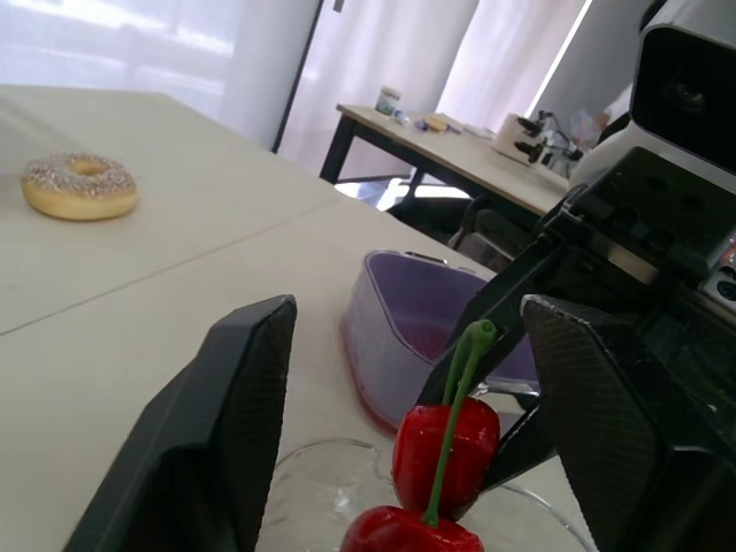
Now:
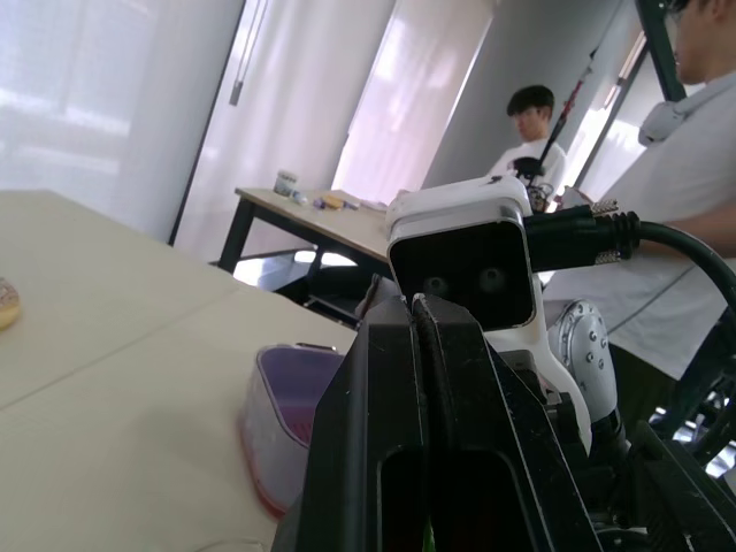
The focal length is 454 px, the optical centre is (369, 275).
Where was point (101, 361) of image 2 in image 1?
[210, 253]
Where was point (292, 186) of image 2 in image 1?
[395, 105]
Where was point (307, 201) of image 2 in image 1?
[409, 122]
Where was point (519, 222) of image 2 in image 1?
moved
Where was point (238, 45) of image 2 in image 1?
out of view
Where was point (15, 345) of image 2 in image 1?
[133, 230]
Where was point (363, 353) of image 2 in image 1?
on the gripper
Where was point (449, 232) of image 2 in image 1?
moved
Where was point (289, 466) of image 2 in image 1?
[398, 375]
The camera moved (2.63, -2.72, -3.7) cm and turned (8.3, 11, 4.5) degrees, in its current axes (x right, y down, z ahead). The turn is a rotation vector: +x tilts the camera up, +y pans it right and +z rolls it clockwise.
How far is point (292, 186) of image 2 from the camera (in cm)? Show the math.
Same point in image 1: (395, 105)
Lens distortion: small
Corrected for the turn = (395, 105) rotated by (-8.3, -11, -4.5) degrees = (298, 177)
Disparity in y = 177 − 186 = -9 px, too small to triangulate
Depth ≈ 157.0 cm
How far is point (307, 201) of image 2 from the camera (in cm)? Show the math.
Same point in image 1: (409, 122)
Lens distortion: small
Corrected for the turn = (409, 122) rotated by (-8.3, -11, -4.5) degrees = (312, 193)
Disparity in y = 193 − 201 = -8 px, too small to triangulate
Depth ≈ 166.5 cm
